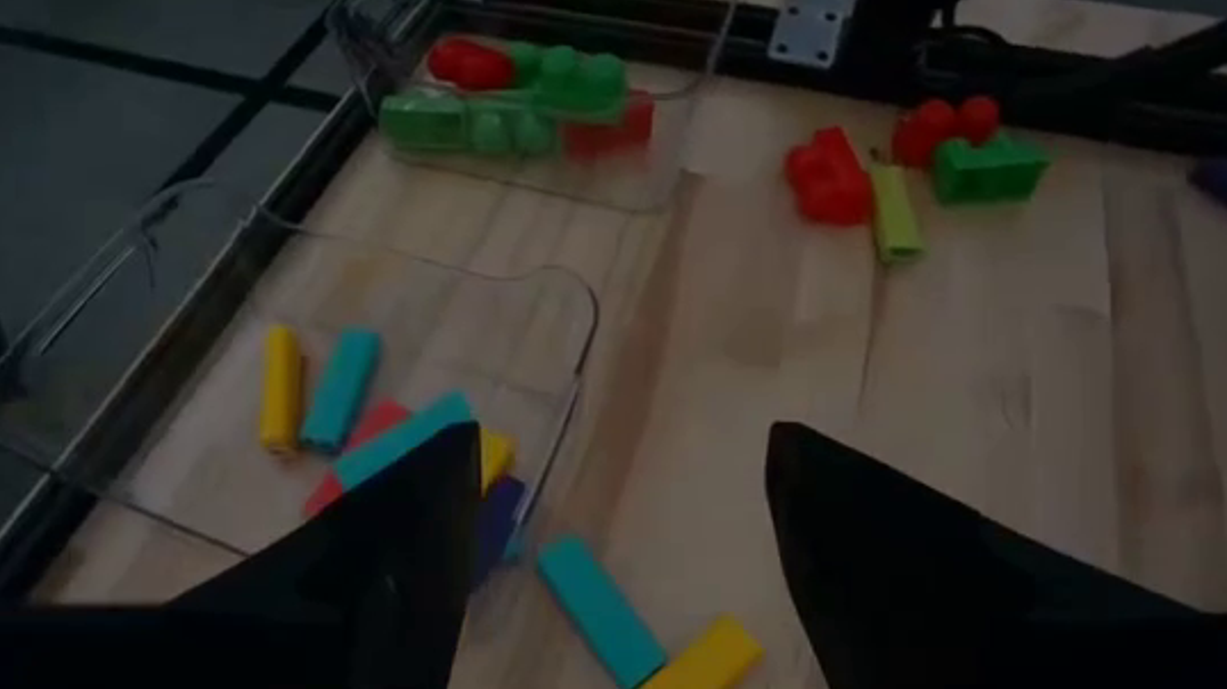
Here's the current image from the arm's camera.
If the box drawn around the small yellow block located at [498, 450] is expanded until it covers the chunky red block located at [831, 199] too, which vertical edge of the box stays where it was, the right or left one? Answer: Left.
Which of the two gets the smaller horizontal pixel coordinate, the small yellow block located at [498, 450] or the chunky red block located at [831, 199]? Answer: The small yellow block.
